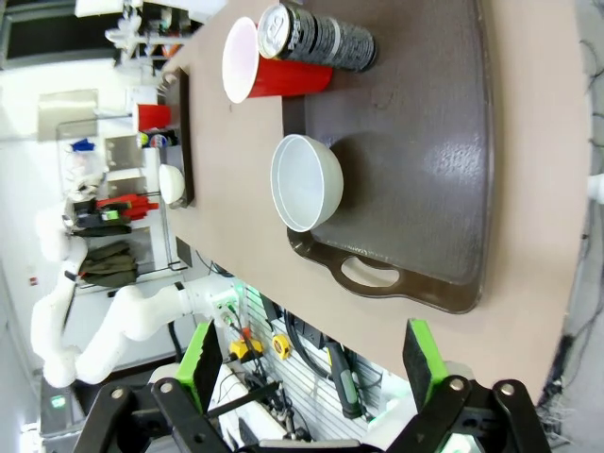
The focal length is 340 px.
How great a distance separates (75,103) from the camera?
3.12 m

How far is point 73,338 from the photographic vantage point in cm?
354.2

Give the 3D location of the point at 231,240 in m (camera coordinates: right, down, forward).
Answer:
(-0.162, 0.014, 0.727)

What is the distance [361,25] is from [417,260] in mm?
263

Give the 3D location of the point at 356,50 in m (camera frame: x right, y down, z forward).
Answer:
(0.050, -0.186, 0.311)

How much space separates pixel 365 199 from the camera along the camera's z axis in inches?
14.96

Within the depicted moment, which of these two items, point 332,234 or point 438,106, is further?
point 332,234

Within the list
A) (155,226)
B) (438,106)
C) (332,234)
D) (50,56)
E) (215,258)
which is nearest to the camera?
(438,106)

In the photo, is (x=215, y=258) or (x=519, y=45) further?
(x=215, y=258)

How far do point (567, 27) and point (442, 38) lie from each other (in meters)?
0.12

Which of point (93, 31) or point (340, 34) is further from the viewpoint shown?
point (93, 31)

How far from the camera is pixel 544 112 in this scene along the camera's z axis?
0.20 m

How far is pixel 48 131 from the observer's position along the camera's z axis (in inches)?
117.72

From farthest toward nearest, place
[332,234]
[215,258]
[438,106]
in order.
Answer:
[215,258] → [332,234] → [438,106]

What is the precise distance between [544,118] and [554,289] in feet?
0.44

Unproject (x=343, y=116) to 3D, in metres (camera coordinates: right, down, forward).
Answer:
(0.042, -0.137, 0.383)

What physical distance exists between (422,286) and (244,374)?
944 millimetres

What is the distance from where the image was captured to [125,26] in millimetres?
2235

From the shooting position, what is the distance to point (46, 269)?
3243mm

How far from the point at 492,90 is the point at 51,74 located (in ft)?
14.41

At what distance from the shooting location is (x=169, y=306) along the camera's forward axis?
1002 millimetres

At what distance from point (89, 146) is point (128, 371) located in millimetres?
3104

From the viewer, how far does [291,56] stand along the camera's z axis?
28.2cm
